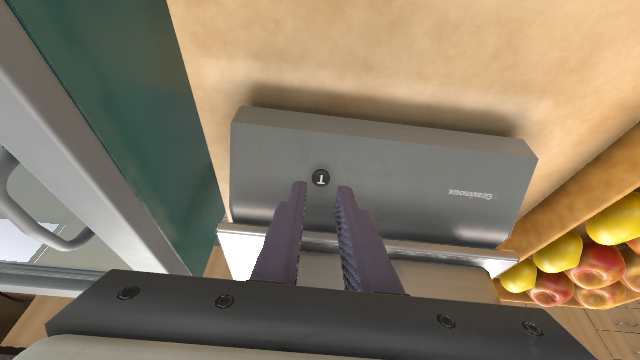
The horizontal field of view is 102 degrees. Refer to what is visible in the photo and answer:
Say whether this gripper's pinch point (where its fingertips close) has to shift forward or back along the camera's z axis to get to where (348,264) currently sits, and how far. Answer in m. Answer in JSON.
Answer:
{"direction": "back", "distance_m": 0.085}

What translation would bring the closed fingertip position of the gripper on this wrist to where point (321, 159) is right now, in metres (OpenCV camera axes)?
(0.001, -0.033, 0.040)

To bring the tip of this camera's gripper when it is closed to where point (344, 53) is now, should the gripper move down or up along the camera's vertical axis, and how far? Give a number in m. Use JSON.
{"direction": "up", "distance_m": 0.124}

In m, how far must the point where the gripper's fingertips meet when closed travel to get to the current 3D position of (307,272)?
0.090

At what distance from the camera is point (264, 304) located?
6.7 cm

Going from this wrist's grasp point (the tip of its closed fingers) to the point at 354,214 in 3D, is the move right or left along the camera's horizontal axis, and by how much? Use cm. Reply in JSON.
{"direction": "right", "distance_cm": 1.9}

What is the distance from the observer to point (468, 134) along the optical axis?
264mm

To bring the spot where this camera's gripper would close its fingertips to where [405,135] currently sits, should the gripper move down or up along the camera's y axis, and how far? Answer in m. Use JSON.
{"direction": "up", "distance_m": 0.057}

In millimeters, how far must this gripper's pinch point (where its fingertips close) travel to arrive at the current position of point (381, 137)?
87

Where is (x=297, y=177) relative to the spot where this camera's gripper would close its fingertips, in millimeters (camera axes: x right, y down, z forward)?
(-23, -16, 45)

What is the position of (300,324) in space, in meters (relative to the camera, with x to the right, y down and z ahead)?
(-0.005, 0.035, 0.063)

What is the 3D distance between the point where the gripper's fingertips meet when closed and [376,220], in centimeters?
8.7

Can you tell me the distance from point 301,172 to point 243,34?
128 millimetres

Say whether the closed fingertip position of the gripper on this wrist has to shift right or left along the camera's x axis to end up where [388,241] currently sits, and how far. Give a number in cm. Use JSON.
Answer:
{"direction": "right", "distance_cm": 7.0}

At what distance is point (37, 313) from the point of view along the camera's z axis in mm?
1533

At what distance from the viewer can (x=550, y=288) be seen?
443mm

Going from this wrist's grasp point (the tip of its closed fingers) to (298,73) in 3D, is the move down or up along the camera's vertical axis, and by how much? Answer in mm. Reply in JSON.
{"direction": "up", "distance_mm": 113}

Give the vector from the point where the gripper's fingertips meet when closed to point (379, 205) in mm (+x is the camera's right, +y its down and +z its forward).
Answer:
(59, 12, 55)

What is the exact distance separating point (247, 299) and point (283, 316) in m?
0.011

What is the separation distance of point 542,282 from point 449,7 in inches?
19.27
